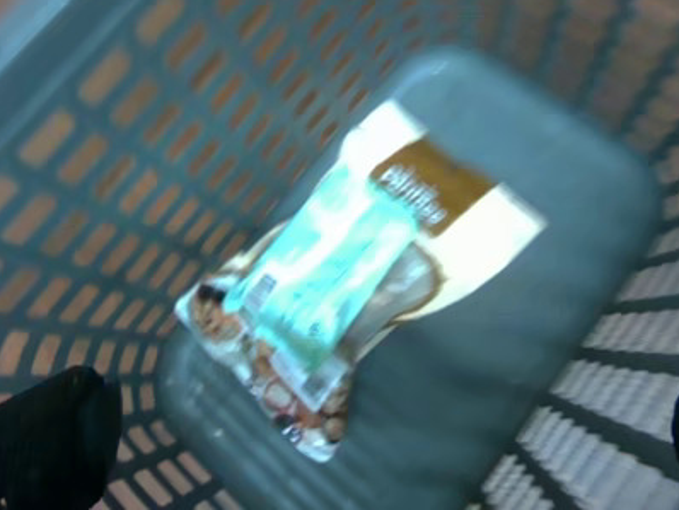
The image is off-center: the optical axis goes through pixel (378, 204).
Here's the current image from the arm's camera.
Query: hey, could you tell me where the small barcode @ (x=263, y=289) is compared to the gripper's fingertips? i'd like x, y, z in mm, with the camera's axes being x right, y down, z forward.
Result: [-72, 21, 262]
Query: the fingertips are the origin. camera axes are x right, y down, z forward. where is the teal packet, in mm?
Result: [-47, 24, 255]
